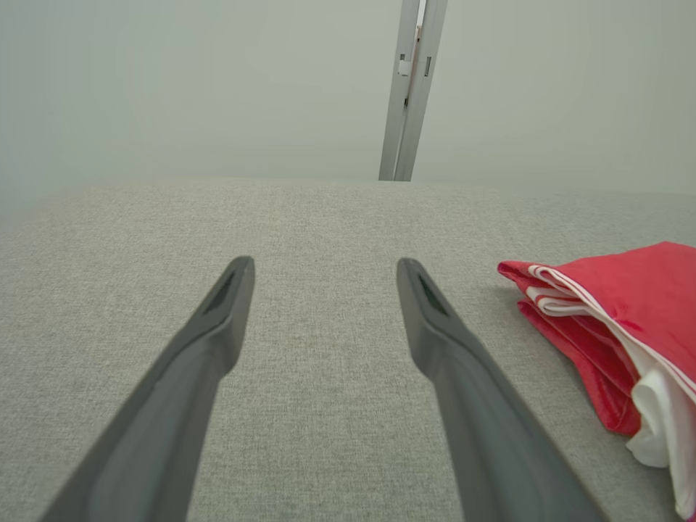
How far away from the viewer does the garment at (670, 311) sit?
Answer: 23.4 cm
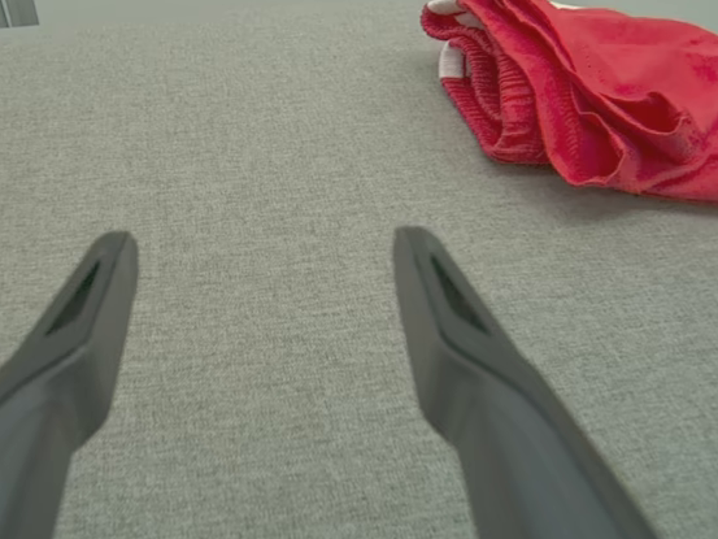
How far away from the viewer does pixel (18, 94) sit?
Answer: 30.9 cm
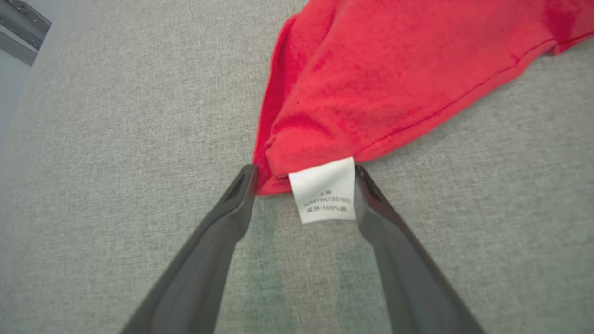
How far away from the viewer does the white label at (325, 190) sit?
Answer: 9.9 cm
